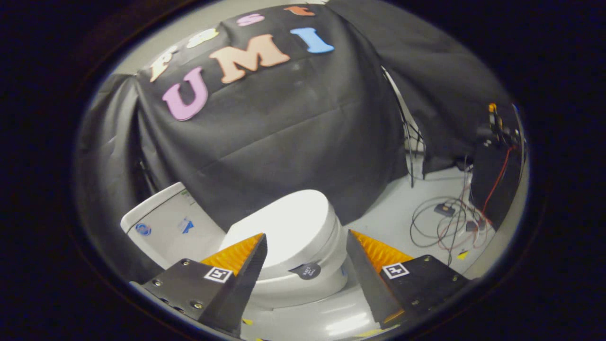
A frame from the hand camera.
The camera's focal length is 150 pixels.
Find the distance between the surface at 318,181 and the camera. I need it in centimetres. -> About 81.0 centimetres
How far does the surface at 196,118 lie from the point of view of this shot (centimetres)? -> About 60.8 centimetres
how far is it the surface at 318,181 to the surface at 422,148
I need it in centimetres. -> About 99.3 centimetres
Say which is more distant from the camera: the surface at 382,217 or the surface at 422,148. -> The surface at 422,148
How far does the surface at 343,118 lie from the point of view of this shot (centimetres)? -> About 70.9 centimetres
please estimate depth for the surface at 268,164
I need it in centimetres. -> About 74.7 centimetres
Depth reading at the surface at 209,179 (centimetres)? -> About 72.9 centimetres
